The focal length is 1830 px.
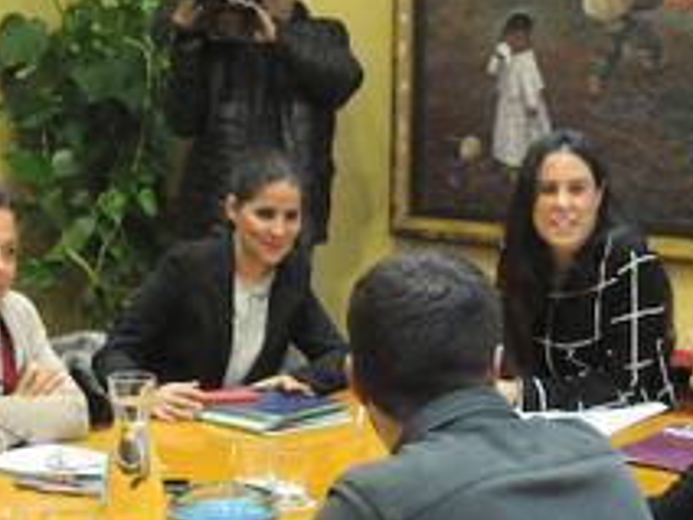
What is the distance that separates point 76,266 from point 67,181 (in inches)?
10.5

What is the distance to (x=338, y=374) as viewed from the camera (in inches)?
158

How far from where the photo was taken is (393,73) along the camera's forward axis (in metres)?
5.96

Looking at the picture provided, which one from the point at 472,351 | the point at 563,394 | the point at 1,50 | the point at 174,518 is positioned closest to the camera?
the point at 472,351

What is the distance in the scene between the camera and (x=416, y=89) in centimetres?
589

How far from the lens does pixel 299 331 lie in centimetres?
432

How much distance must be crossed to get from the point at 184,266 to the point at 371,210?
6.57 feet

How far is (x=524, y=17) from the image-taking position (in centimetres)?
567

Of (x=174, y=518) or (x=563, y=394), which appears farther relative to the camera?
(x=563, y=394)

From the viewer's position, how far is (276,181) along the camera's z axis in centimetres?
412

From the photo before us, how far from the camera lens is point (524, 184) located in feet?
13.8

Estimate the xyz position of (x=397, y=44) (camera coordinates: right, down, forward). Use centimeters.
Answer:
(16, -69, 591)

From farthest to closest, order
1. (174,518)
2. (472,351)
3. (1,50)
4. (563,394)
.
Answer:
(1,50) → (563,394) → (174,518) → (472,351)

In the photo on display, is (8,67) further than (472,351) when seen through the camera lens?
Yes

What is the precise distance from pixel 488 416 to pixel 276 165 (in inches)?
87.1

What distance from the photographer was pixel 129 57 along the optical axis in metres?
5.65

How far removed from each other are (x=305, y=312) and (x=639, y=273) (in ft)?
2.60

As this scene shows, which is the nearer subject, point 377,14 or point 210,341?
point 210,341

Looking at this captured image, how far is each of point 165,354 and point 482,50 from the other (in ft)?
6.48

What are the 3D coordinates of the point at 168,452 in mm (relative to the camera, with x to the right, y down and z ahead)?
(-321, 348, 3299)

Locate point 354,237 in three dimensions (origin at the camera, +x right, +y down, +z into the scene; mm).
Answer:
(28, -75, 6117)

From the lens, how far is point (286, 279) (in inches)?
168

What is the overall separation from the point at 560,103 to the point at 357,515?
12.8 ft
